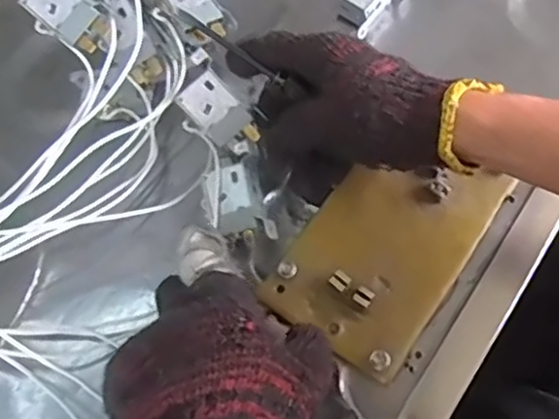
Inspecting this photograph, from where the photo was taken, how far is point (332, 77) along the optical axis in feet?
1.252

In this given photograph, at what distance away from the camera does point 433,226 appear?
0.429m

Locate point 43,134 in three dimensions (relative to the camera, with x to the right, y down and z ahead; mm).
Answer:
(-173, -55, 498)

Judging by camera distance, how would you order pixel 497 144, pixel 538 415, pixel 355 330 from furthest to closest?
pixel 538 415 → pixel 355 330 → pixel 497 144

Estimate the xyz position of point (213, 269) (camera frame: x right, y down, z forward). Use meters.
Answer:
(-0.035, 0.032, 0.362)

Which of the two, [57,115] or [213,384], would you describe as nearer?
[213,384]

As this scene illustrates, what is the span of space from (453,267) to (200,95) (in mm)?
197

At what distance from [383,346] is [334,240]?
0.239ft

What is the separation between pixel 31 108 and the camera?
0.512 m

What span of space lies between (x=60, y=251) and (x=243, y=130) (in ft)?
0.498

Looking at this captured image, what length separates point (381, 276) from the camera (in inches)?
16.56

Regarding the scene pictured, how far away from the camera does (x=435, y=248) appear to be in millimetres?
425

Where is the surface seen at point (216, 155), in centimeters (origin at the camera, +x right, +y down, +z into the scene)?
(-4.1, -3.6, 43.4)

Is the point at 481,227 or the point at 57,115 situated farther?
the point at 57,115

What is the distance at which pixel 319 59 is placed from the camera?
1.275ft

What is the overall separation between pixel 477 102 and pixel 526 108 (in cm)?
2.5

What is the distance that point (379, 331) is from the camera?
16.12 inches

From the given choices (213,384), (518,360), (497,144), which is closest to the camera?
(213,384)

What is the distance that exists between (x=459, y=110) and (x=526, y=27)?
0.633ft

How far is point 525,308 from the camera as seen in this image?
55.2 cm

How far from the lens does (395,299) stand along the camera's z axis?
1.365 feet

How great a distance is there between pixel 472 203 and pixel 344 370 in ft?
0.457

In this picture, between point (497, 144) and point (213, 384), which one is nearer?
point (213, 384)
